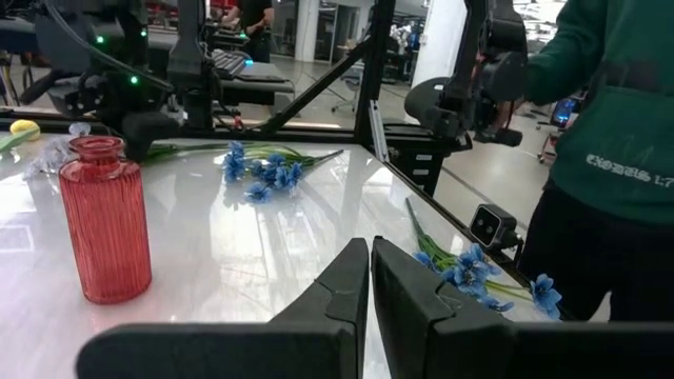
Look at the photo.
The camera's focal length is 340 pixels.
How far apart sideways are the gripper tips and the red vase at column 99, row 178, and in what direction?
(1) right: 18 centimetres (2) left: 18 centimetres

(2)

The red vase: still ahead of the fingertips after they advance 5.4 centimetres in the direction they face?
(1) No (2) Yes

(2)

